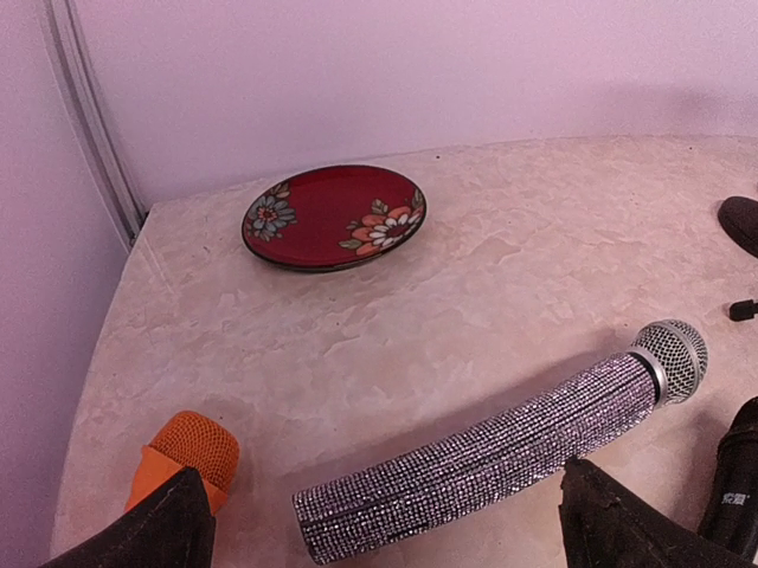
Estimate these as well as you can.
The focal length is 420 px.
range to the red floral dish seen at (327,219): 364 mm
required lateral move for the silver-glitter microphone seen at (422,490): right
the silver-glitter microphone approach depth from fingertips: 44 mm
